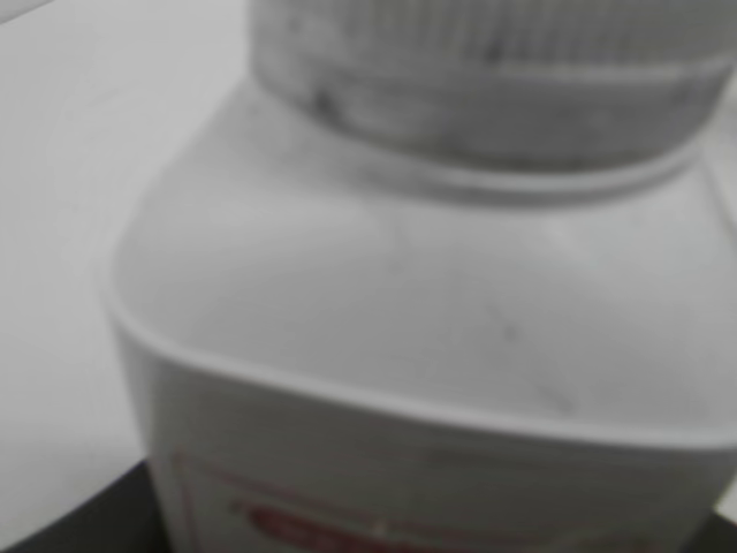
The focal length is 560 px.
| the spot at pixel column 29, row 333 range from camera (centimeters) | 22 |
| camera-to-spot at pixel column 76, row 470 distance (centimeters) | 18 |
| est. distance the spot at pixel column 29, row 333 to the spot at pixel column 76, row 470 (centimeters) | 7 |
| the spot at pixel column 5, row 318 z distance from camera (centimeters) | 22 |
